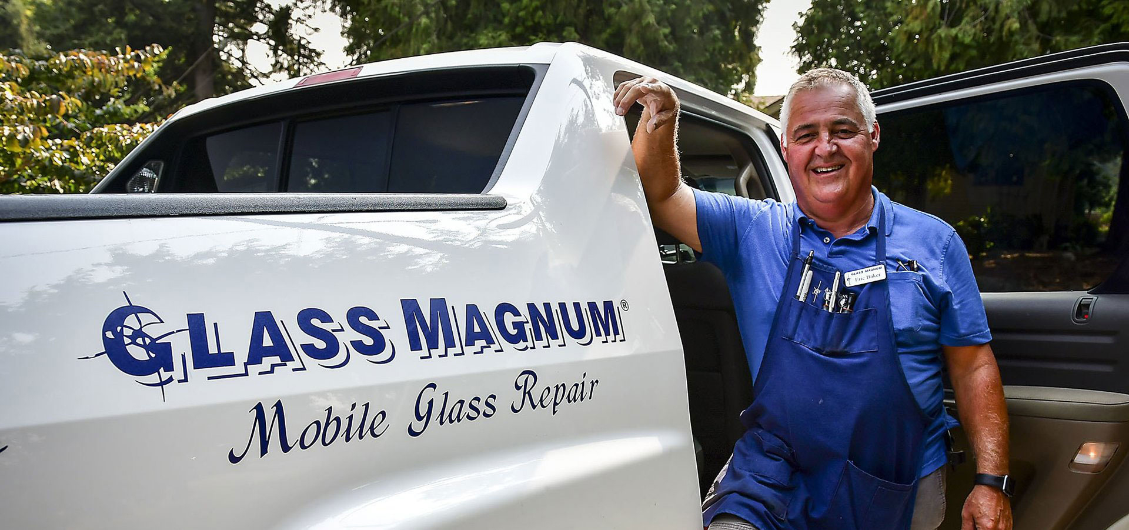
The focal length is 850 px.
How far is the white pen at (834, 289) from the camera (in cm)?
207.8
